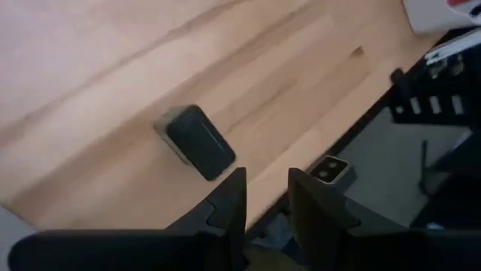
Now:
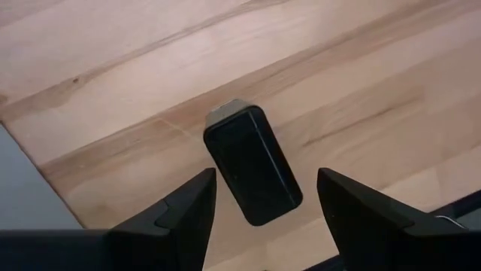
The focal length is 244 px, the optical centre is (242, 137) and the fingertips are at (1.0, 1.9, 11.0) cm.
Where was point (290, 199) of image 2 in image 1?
[229, 159]
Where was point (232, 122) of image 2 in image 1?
[182, 118]
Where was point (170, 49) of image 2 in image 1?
[112, 77]
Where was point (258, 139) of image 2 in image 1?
[201, 126]
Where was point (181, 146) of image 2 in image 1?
[138, 152]
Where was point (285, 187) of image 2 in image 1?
[225, 153]
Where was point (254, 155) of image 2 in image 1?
[202, 136]
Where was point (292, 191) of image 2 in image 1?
[230, 154]
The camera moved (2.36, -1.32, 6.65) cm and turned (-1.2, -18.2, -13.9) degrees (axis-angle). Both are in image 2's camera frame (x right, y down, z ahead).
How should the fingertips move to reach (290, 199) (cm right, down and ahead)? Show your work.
Same point in image 1: (229, 159)
Lens distortion: small
Without the rotation = (229, 159) rotated by (1.2, 18.2, 13.9) degrees = (303, 160)
Shift in y = 160 - 199 = -39 px
Pixels from centre = 160 - 137 = 23 px
Depth = (focal length * move down - pixels from centre * move ahead) / shift = (244 * (-1.32) - 23 * 6.65) / (-39) = (-322.08 - 152.95) / (-39) = -475.03 / (-39) = 12.2 cm
Right of the camera = (x - centre x) * depth / focal length = (290 - 242) * 12.2 / 244 = 2.4 cm
Down from the camera = (y - centre y) * depth / focal length = (199 - 137) * 12.2 / 244 = 3.1 cm
Offset = (right, down, depth) - fingertips = (2.4, 3.1, 12.2) - (1.0, 1.9, 11.0) = (1.4, 1.2, 1.2) cm
If I closed now, would that point be between the fingertips? maybe
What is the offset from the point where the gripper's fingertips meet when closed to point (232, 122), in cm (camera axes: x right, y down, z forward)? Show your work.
Same point in image 1: (182, 118)
Lens distortion: small
Without the rotation = (182, 118) rotated by (1.2, 18.2, 13.9) degrees = (267, 109)
Shift in x = 267 - 232 = 35 px
Pixels from centre = 267 - 242 = 25 px
Depth = (focal length * move right - pixels from centre * move ahead) / shift = (244 * 2.36 - 25 * 6.65) / 35 = (575.84 - 166.25) / 35 = 409.59 / 35 = 11.7 cm
Right of the camera = (x - centre x) * depth / focal length = (232 - 242) * 11.7 / 244 = -0.5 cm
Down from the camera = (y - centre y) * depth / focal length = (122 - 137) * 11.7 / 244 = -0.7 cm
Offset = (right, down, depth) - fingertips = (-0.5, -0.7, 11.7) - (1.0, 1.9, 11.0) = (-1.5, -2.6, 0.7) cm
If I closed now, would that point be between the fingertips? no
